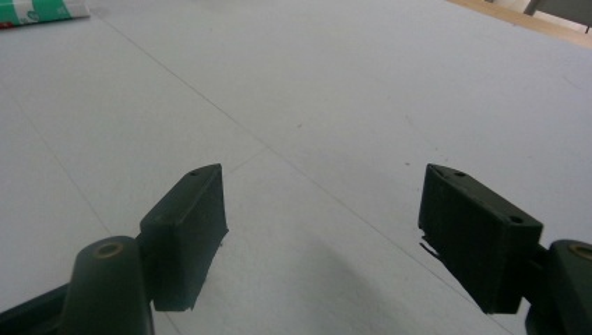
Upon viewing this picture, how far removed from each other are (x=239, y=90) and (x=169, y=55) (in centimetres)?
7.4

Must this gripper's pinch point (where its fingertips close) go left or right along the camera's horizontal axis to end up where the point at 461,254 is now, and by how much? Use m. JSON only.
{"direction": "right", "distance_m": 0.035}

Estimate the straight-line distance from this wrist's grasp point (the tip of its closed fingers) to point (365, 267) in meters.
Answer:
0.052

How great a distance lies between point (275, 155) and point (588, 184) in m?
0.185

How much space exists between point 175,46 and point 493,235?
259 millimetres

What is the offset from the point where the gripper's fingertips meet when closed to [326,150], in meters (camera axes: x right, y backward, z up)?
(0.010, -0.071, 0.017)

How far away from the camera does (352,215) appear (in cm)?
15.5

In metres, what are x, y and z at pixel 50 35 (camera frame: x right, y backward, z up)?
(-0.205, -0.253, 0.110)

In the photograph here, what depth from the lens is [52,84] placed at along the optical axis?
0.212 meters

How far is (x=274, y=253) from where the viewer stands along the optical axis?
0.458ft

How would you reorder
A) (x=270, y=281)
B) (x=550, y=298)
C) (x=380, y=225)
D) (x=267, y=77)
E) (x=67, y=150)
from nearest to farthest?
(x=550, y=298) → (x=270, y=281) → (x=380, y=225) → (x=67, y=150) → (x=267, y=77)

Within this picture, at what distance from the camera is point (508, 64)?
0.852 ft

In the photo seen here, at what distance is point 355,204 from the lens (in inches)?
6.27

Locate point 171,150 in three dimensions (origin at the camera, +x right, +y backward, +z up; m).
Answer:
(-0.073, -0.177, 0.010)

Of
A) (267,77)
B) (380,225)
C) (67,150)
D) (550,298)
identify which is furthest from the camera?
(267,77)

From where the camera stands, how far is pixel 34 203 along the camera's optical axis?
0.150 m

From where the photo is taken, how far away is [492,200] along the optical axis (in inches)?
2.96

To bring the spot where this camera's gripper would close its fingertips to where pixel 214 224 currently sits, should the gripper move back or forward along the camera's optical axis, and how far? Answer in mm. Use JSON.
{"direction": "back", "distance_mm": 23}

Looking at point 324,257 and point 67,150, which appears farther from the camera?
point 67,150

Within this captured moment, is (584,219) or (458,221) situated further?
(584,219)

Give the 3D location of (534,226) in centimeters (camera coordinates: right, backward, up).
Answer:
(5.2, -6.6, -1.3)

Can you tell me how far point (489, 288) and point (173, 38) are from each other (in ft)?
0.910

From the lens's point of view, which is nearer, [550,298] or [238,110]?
[550,298]

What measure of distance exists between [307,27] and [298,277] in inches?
9.19

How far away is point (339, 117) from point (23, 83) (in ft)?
0.729

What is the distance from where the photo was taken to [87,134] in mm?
182

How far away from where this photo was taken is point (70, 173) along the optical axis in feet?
0.535
